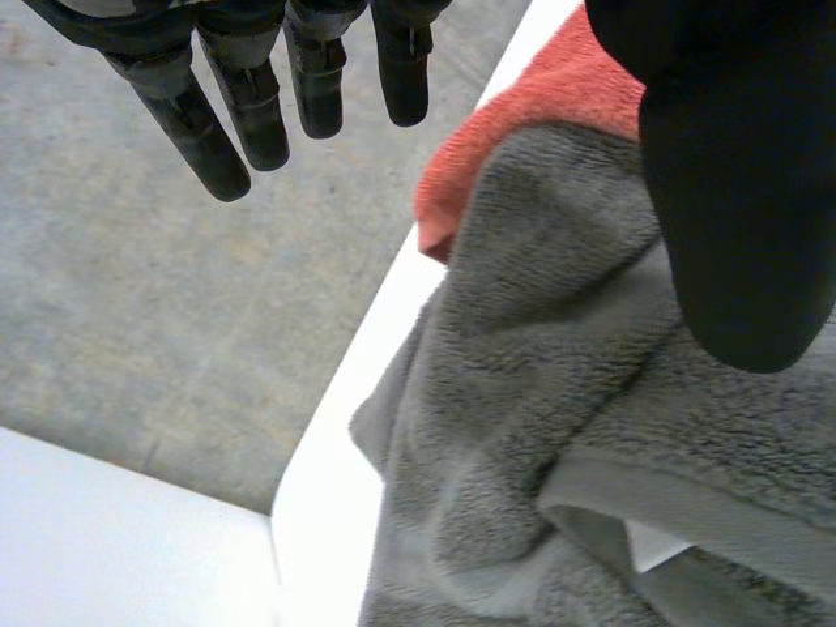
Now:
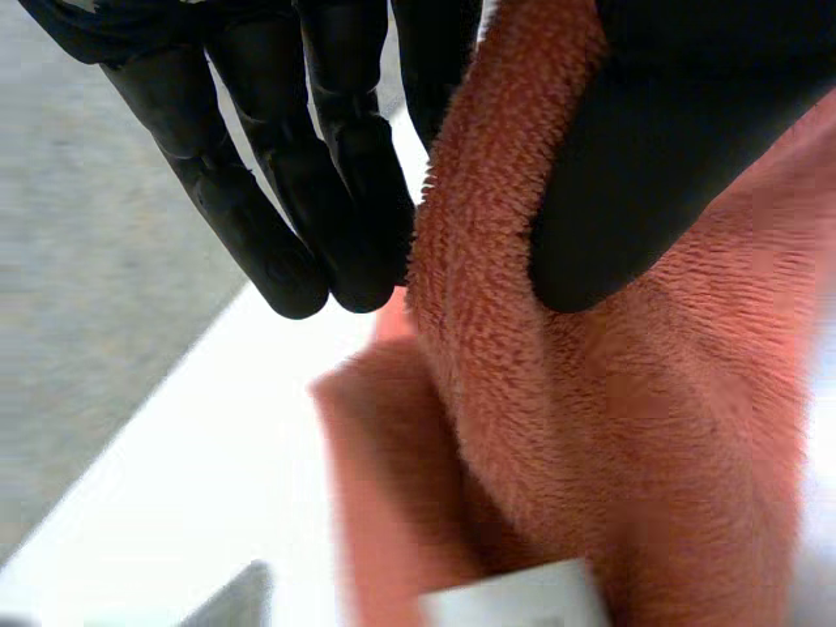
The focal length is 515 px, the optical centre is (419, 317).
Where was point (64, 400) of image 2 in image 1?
[304, 318]
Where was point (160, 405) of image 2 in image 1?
[382, 310]
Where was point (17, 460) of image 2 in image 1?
[280, 374]
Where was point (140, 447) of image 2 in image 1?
[376, 346]
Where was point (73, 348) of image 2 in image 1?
[303, 271]
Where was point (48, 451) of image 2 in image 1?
[301, 364]
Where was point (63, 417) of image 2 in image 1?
[306, 333]
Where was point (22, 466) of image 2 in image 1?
[285, 379]
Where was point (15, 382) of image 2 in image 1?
[266, 306]
